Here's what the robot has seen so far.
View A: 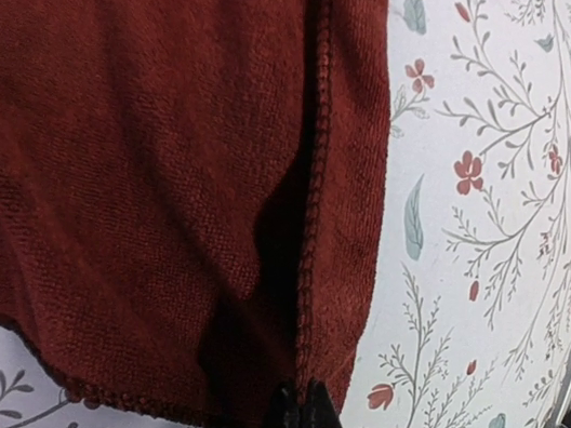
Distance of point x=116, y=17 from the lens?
Roughly 92mm
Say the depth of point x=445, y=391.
Roughly 137mm
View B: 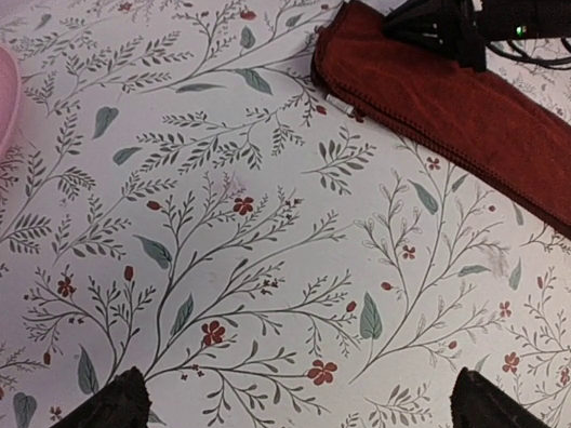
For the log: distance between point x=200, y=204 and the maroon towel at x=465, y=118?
Roughly 252mm
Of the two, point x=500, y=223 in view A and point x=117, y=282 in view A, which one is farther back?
Point x=500, y=223 in view A
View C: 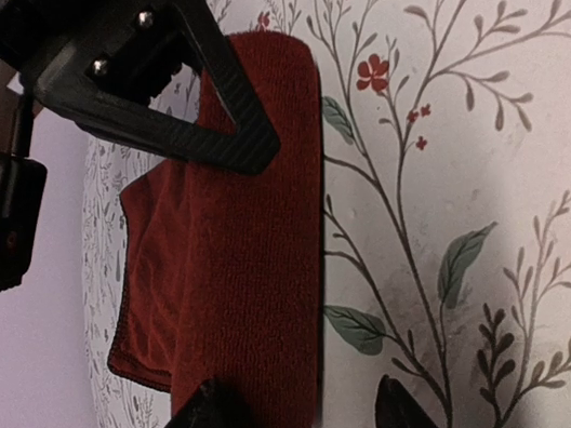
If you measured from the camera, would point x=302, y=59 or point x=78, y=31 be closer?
Point x=78, y=31
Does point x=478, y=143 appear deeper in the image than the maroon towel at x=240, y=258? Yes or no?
No
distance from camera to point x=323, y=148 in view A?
Roughly 112mm
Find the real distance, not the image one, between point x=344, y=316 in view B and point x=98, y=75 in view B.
Roughly 280mm
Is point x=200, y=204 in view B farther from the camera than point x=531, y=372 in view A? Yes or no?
Yes
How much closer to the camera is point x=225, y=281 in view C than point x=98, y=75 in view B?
164mm
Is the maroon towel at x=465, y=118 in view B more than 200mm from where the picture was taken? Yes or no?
Yes
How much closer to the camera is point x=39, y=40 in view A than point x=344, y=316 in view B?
154mm
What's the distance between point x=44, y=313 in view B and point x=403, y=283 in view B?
Roughly 256mm
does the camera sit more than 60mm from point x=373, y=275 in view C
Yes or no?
Yes
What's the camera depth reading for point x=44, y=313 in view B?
Roughly 209mm
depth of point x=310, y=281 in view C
Roughly 126mm
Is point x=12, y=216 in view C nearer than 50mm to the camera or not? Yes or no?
No
